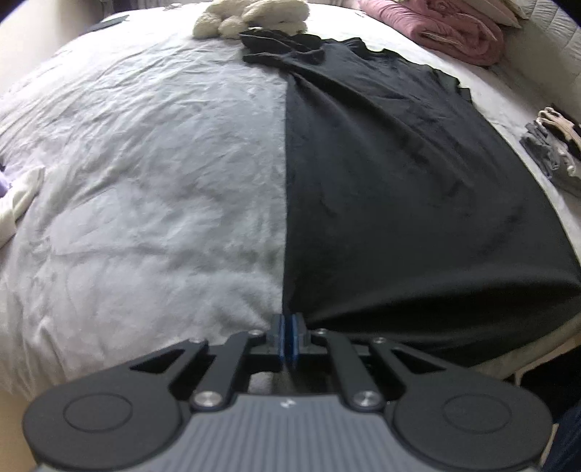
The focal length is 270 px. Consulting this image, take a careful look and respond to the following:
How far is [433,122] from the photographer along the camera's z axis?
0.324 m

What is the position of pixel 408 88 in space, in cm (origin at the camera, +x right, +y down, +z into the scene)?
(21.9, -30.4, 38.7)

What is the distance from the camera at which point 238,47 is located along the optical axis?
418 mm

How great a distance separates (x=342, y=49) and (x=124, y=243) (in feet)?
1.734

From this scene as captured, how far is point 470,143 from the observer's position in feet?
1.032

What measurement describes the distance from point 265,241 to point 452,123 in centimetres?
37.3

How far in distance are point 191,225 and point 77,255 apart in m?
0.102

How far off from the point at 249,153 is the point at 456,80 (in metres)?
0.592

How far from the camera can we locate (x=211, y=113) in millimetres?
271

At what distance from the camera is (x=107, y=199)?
20.0cm

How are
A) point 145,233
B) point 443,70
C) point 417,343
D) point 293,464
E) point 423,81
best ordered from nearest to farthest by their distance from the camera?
point 293,464
point 417,343
point 145,233
point 423,81
point 443,70

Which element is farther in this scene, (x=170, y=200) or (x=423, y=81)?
(x=423, y=81)

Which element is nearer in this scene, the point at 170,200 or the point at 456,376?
the point at 456,376

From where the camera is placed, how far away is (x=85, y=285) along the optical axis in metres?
0.158

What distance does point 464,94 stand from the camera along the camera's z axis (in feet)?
1.405

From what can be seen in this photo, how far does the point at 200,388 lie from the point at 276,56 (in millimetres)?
451

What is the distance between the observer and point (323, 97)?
30.2 centimetres

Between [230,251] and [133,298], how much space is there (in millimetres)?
76

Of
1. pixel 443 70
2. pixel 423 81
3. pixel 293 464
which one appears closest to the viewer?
pixel 293 464

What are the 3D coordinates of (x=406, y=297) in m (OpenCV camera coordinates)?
(0.083, 0.029, 0.175)

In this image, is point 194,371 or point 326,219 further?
point 326,219

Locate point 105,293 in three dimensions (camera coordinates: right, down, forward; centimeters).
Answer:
(-12.8, 2.6, 15.8)

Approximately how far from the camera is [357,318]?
171 millimetres
